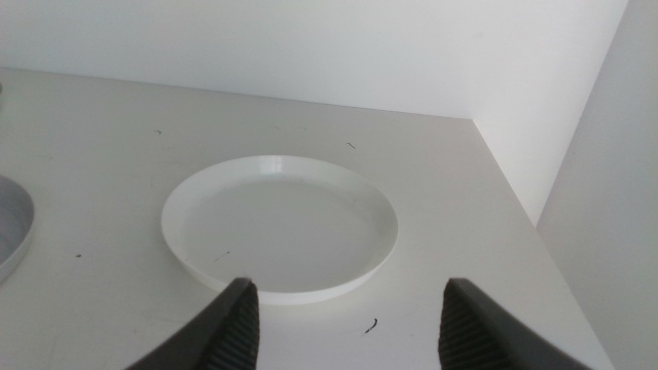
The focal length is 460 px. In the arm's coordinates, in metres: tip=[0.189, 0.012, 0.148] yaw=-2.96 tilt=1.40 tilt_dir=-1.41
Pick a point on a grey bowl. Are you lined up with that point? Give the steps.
Grey bowl: pixel (16, 206)
Where the gripper would land if it went straight down: below the picture
Gap right in the picture ≈ -0.240 m
Gap up in the picture ≈ 0.224 m
Picture right, in the arm's axes = (cos(yaw), sin(yaw)) = (cos(-2.96), sin(-2.96)) = (-0.984, -0.181)
Picture up, in the arm's axes = (-sin(yaw), cos(yaw)) = (0.181, -0.984)
Move = gap right × picture right + gap up × picture up = -0.240 × (-0.984, -0.181) + 0.224 × (0.181, -0.984) = (0.277, -0.177) m
Target = tip + move = (0.189, 0.012) + (0.277, -0.177) = (0.466, -0.165) m
Length of the move = √(0.277² + (-0.177)²) = 0.329 m
Lined up (within 0.02 m)? 0.329 ≥ 0.02, so no
